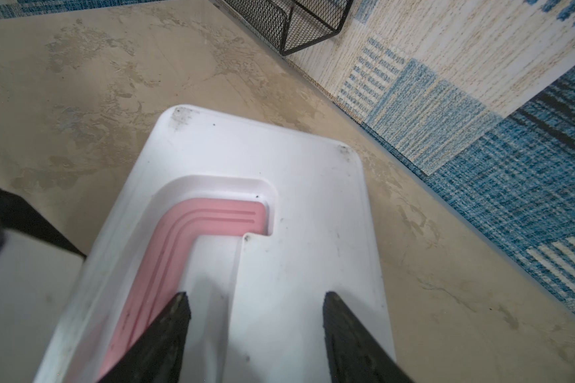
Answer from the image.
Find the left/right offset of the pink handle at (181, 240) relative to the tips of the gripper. left 1.4 inches
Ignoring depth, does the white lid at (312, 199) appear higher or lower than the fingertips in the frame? higher
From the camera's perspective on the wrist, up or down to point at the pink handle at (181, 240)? up
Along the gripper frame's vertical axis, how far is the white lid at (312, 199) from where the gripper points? up 0.8 inches
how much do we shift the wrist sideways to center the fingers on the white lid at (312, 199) right 1.3 inches
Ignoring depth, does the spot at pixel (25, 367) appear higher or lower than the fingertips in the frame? lower
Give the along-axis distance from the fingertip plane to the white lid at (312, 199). 1.9 inches
